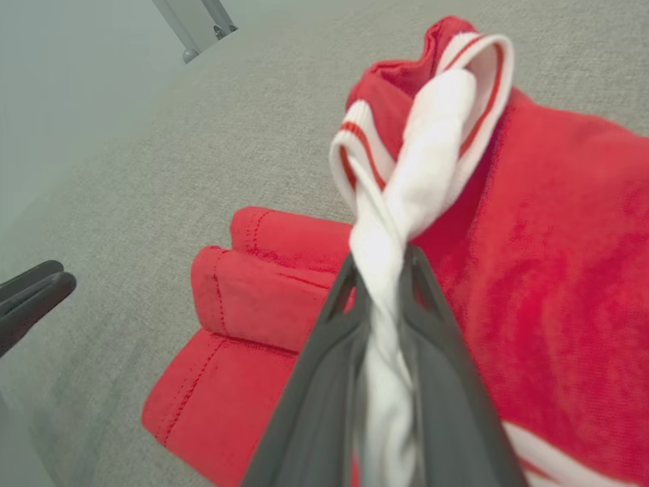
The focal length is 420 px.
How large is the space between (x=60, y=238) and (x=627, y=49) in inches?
16.38

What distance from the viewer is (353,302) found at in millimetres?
91

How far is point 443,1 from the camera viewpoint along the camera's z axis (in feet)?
1.08

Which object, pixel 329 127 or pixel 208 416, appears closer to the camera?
pixel 208 416

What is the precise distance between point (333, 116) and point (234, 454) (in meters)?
0.20

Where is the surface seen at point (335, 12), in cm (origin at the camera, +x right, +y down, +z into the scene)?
(1.2, -23.8, 42.5)

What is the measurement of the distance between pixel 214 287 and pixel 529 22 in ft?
0.80

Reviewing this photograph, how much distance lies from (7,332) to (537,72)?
0.914 feet

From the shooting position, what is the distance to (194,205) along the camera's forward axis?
28.9 centimetres

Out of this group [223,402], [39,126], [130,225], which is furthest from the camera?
[39,126]

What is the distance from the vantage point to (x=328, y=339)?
3.12 inches

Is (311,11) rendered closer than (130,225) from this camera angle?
No

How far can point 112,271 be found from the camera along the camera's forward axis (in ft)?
0.96

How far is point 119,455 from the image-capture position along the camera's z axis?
8.23 inches

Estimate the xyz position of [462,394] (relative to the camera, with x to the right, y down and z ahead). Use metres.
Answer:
(0.022, 0.023, 0.065)

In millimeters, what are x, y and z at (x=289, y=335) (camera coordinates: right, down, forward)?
(-13, 36, 169)

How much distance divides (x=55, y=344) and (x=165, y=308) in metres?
0.10

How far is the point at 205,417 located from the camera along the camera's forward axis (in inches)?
7.18

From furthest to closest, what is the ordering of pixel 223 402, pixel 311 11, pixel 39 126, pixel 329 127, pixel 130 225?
pixel 39 126 → pixel 311 11 → pixel 130 225 → pixel 329 127 → pixel 223 402

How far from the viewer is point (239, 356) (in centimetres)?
19.0

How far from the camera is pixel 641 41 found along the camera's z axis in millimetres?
190

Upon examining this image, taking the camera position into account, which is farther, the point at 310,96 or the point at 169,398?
the point at 310,96
